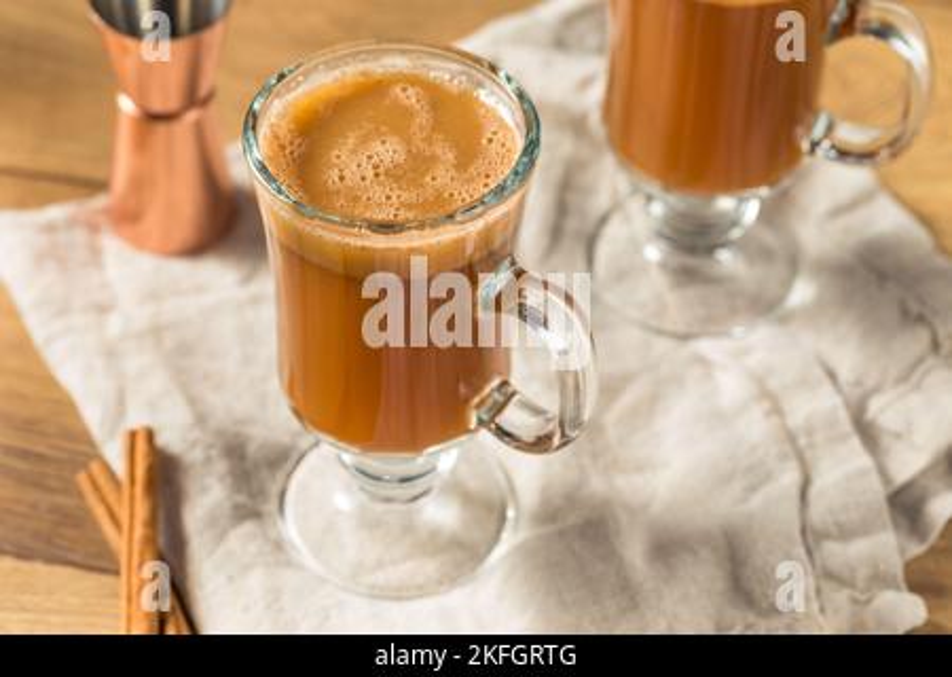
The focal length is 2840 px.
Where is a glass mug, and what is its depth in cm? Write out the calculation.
Position in the image: (417, 394)
Edges: (396, 43), (417, 593)
Span in pixels = sqrt((417 - 396)**2 + (593 - 43)**2) = 550 px
Physical span ~ 14.8 cm
Depth = focal length * physical span / span in pixels = 2840 * 14.8 / 550 = 76.4 cm
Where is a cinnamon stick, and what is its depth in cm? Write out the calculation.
Position in the image: (138, 534)
Edges: (138, 633), (140, 428)
Span in pixels = sqrt((140 - 138)**2 + (633 - 428)**2) = 205 px
Physical span ~ 5.7 cm
Depth = focal length * physical span / span in pixels = 2840 * 5.7 / 205 = 79.0 cm
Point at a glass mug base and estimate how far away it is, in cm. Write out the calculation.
Position in the image: (396, 517)
Edges: (280, 521), (515, 513)
Span in pixels = sqrt((515 - 280)**2 + (521 - 513)**2) = 235 px
Physical span ~ 6.8 cm
Depth = focal length * physical span / span in pixels = 2840 * 6.8 / 235 = 82.2 cm
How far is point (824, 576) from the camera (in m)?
0.80
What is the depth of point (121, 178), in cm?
87.2
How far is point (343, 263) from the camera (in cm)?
72.5
